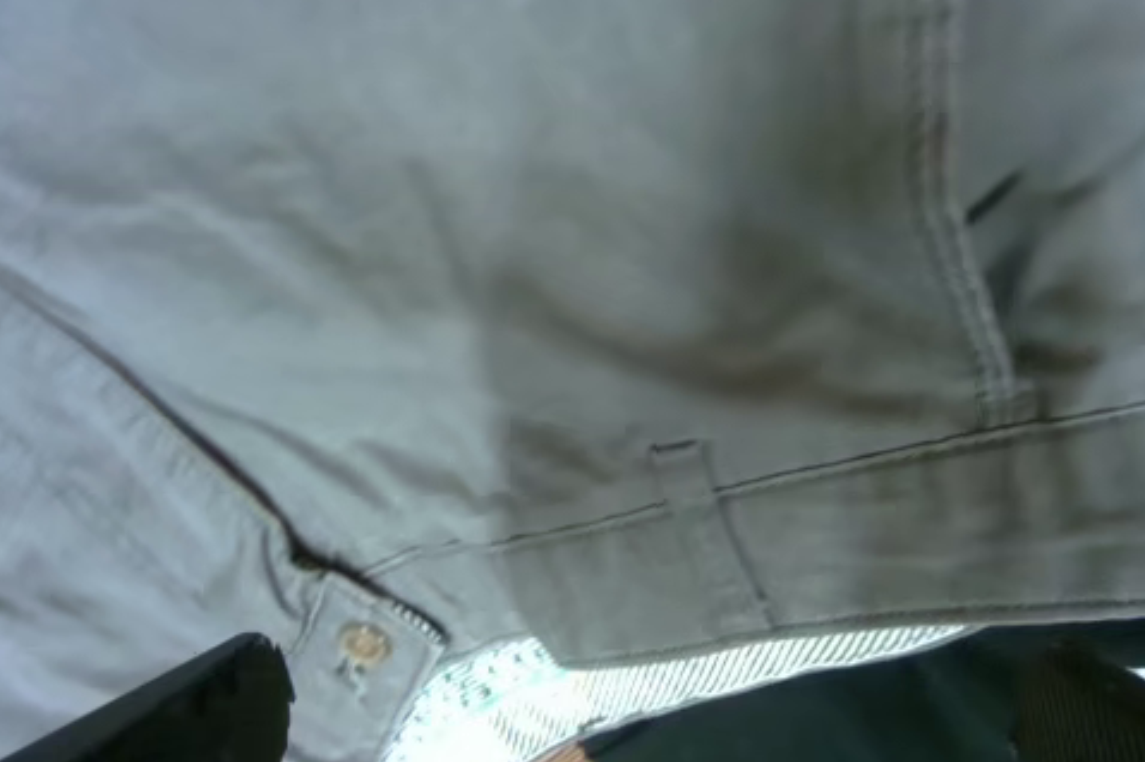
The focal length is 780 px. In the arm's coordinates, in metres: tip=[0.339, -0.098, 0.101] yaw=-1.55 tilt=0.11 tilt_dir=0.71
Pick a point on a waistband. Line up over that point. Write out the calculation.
Waistband: pixel (851, 540)
Where the gripper would land: (681, 395)
Error right in the image ≈ 0.042 m
Error up in the image ≈ -0.031 m
Image right, in the arm's axes = (cos(yaw), sin(yaw)) = (cos(-1.55), sin(-1.55)) = (0.021, -1.000)
Image up, in the arm's axes = (-sin(yaw), cos(yaw)) = (1.000, 0.021)
Move = error right · image right + error up · image up = 0.042 · (0.021, -1.000) + (-0.031) · (1.000, 0.021) = (-0.030, -0.043) m
Goal = tip + move = (0.339, -0.098) + (-0.030, -0.043) = (0.309, -0.141) m
Distance to move = √((-0.030)² + (-0.043)²) = 0.052 m
Lined up already (within 0.02 m)? 0.052 ≥ 0.02, so no
